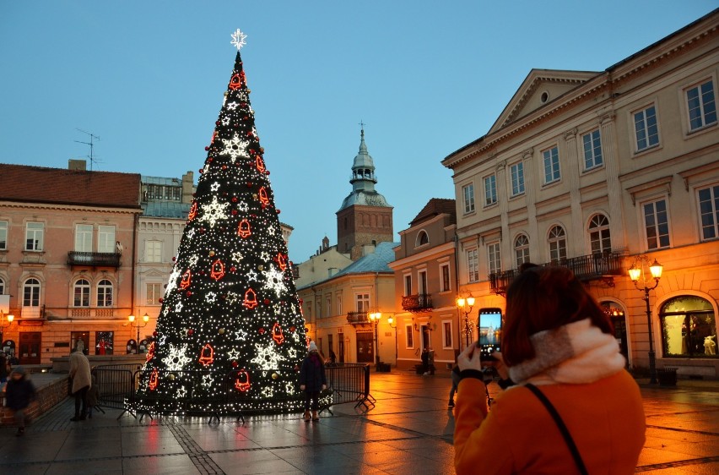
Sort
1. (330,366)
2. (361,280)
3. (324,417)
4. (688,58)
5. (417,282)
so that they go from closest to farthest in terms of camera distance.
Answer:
(324,417), (330,366), (688,58), (417,282), (361,280)

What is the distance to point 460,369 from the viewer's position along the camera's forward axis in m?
2.57

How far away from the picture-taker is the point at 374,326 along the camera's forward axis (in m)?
51.4

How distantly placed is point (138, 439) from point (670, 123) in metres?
21.4

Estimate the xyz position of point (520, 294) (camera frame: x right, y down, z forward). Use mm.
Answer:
(596, 211, 2359)

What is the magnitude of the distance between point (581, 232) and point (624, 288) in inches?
132

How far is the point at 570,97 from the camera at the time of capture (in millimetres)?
28188

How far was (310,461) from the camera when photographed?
9.83m

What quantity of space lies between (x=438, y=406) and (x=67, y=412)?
34.1 feet

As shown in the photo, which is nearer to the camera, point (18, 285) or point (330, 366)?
point (330, 366)

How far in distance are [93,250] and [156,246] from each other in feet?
14.4

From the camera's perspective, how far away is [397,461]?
9.68 m

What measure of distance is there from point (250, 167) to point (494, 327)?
1148cm

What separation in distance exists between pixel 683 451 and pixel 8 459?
10.6 meters

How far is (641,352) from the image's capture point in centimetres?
2484

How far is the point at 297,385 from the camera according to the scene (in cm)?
1656

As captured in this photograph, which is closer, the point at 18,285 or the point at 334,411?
the point at 334,411

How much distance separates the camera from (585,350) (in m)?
2.24

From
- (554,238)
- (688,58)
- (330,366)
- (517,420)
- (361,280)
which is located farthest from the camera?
(361,280)

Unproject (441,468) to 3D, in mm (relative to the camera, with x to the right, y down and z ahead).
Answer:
(1169, 3278, 9039)

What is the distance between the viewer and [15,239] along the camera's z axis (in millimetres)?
43375

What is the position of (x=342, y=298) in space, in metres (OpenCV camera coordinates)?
(-1.49, 5.26, 54.72)
